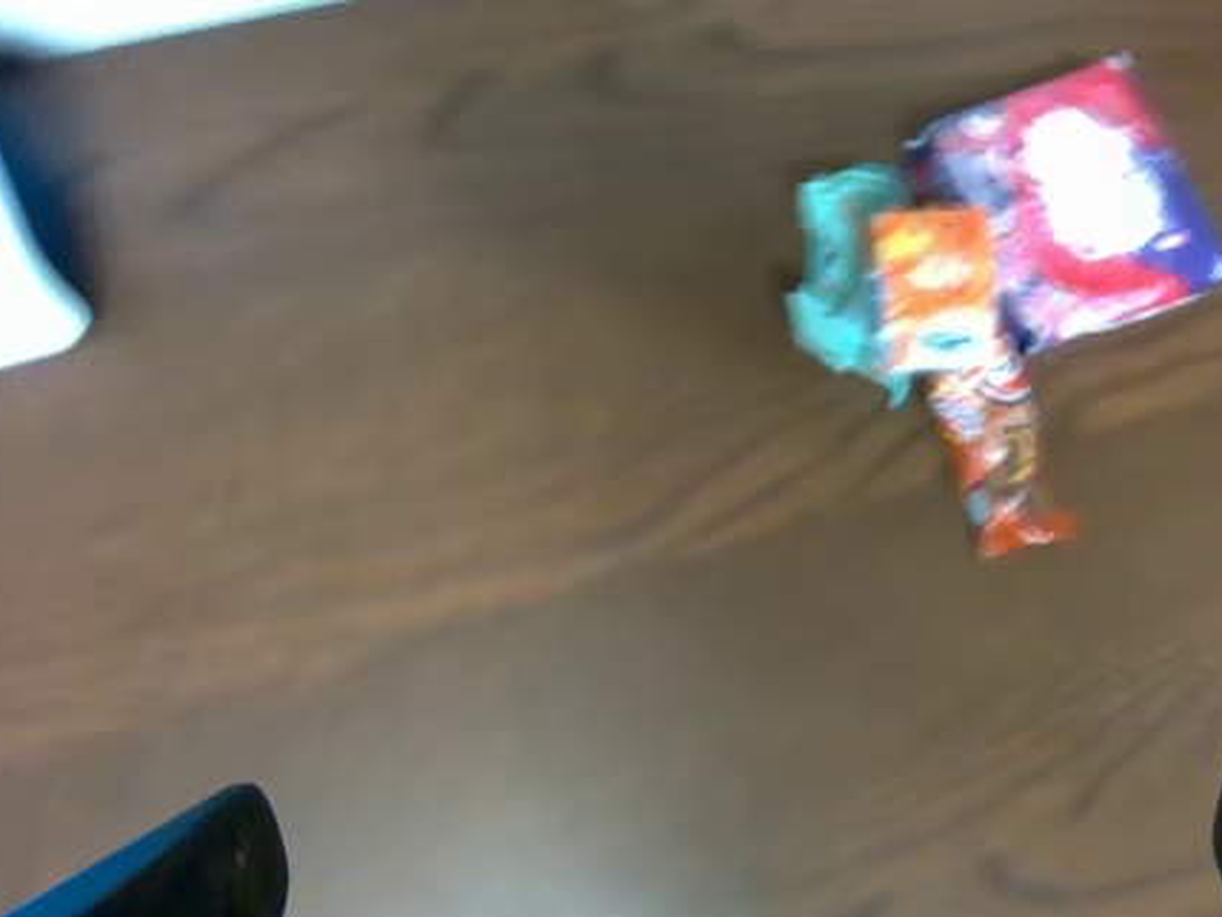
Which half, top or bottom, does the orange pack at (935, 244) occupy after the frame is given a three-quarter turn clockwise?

Top

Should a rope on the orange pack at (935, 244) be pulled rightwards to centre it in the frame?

No

